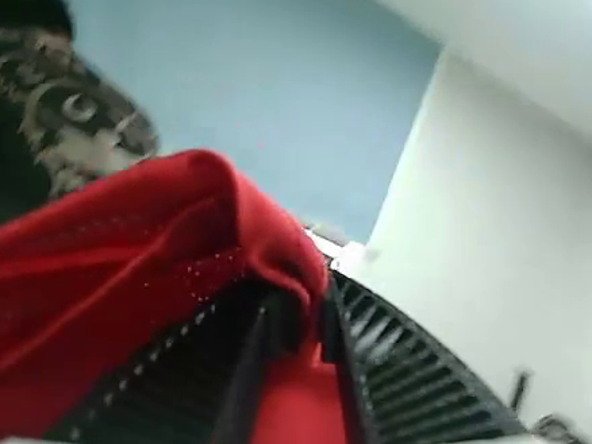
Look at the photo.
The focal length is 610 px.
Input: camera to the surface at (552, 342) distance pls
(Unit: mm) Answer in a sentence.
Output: In camera coordinates, the surface at (552, 342) has a depth of 2648 mm.
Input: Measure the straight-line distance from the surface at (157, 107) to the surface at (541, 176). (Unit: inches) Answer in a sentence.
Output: Measured point to point, the surface at (157, 107) and the surface at (541, 176) are 67.0 in apart.
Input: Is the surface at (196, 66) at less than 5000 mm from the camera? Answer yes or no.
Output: yes
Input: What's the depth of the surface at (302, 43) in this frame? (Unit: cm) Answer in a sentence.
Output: From the viewpoint of this photo, the surface at (302, 43) is 232.1 cm away.
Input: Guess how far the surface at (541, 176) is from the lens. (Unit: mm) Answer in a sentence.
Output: Along the camera's viewing axis, the surface at (541, 176) is 2699 mm out.
